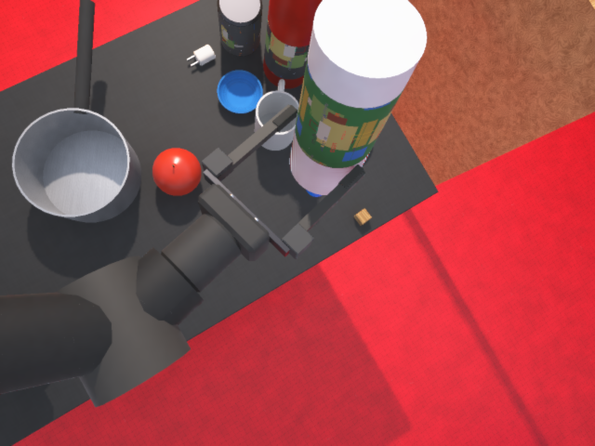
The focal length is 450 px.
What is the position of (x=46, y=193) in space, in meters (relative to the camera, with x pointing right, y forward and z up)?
(-0.426, 0.758, 0.050)

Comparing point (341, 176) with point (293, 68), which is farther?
point (293, 68)

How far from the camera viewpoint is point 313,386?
5.147ft

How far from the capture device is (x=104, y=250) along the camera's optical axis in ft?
2.501

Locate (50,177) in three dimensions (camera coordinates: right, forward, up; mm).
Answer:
(-422, 762, 79)

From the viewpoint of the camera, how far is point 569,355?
169.7 centimetres

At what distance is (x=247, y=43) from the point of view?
0.785 metres

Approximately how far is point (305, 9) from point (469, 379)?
1489mm

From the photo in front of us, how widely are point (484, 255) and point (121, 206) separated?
1401mm

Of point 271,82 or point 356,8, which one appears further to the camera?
point 271,82

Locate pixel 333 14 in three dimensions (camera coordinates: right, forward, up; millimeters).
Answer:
(27, 343, 160)

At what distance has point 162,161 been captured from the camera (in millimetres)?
723

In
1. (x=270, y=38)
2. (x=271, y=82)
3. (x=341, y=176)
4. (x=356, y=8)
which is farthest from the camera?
(x=271, y=82)

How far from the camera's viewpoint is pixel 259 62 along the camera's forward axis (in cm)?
83.5

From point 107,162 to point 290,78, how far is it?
1.157 ft

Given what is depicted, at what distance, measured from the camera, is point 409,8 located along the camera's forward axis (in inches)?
13.85

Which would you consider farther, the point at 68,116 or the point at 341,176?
the point at 68,116

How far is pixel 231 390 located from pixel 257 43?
3.831 feet

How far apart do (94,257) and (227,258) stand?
1.441 feet

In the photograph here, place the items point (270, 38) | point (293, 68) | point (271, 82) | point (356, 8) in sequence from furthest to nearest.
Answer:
1. point (271, 82)
2. point (293, 68)
3. point (270, 38)
4. point (356, 8)

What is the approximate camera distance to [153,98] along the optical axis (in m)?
0.803

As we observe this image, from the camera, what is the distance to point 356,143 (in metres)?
0.425

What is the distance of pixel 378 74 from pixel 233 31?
494mm
